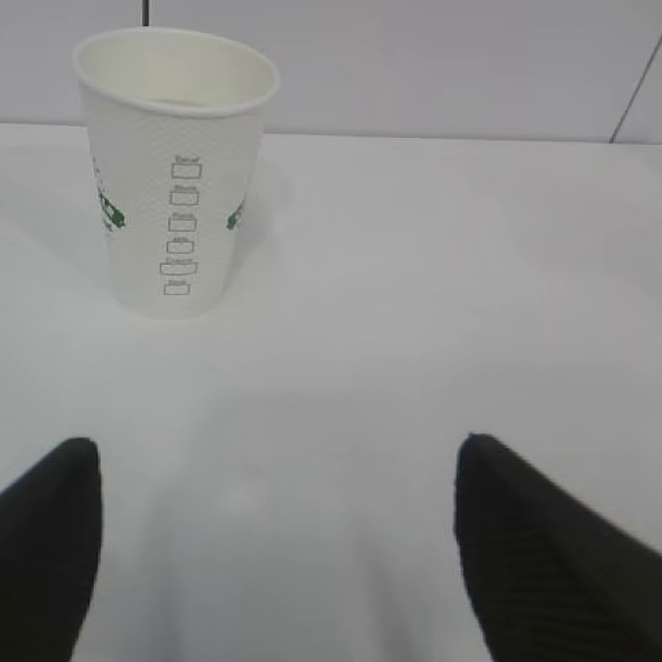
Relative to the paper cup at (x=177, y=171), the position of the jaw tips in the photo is lower.
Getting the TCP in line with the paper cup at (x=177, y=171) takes 0.04 meters to the left and 0.03 meters up.
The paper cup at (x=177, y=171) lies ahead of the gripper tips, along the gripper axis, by 0.17 meters.
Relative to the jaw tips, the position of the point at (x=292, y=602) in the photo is lower.
